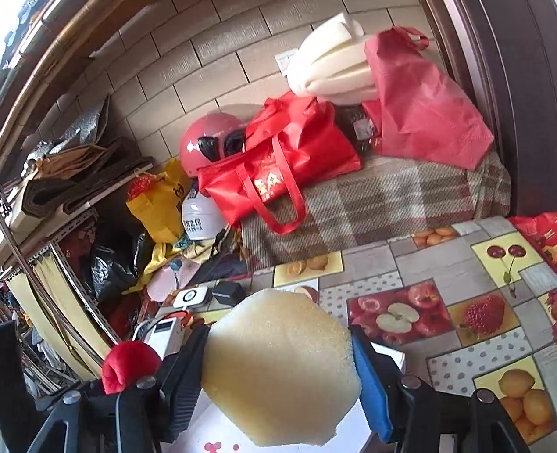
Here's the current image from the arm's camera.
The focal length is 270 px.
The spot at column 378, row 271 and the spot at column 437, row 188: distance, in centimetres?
approx 25.3 centimetres
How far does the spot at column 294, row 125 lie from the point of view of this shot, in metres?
0.597 metres.
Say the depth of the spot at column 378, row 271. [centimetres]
Its depth is about 49.3 centimetres.
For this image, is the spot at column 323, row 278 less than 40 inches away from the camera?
Yep
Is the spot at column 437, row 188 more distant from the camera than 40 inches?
Nope
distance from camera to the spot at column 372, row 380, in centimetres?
Roughly 7.1 centimetres.
